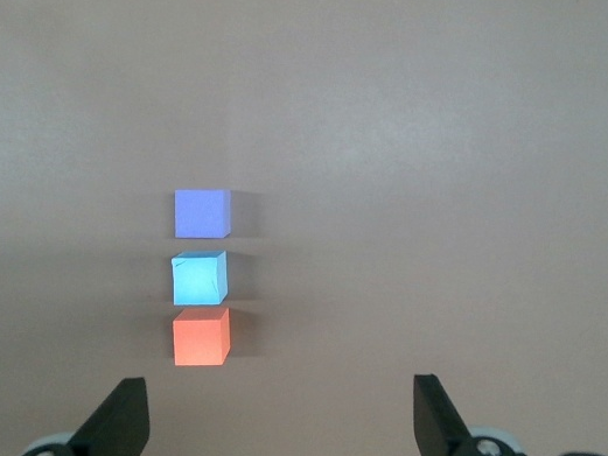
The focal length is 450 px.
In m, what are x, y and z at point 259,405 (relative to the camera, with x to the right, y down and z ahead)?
(-0.064, 0.256, 0.655)

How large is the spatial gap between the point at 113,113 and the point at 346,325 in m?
0.433

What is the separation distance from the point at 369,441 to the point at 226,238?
360 millimetres

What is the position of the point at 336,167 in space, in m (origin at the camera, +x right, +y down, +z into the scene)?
(0.044, -0.083, 0.613)

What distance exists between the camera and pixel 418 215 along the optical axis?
619mm

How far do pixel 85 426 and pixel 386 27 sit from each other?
0.593 metres

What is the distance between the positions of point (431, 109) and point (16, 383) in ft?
2.304

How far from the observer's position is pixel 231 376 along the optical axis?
65.1 centimetres

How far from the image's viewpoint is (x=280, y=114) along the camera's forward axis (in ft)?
1.990

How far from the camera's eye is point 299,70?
599 mm

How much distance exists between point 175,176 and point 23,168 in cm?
21.0

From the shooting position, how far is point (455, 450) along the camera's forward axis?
112 millimetres

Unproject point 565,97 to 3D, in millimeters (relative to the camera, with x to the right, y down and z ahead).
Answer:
(353, -177, 596)

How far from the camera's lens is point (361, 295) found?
634mm

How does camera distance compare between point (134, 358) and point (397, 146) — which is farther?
point (134, 358)

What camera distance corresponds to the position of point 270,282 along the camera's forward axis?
634 millimetres

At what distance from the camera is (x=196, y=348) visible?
1.913 ft

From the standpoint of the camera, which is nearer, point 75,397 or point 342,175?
point 342,175

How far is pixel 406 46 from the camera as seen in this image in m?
0.593

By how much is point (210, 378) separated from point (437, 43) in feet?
1.835
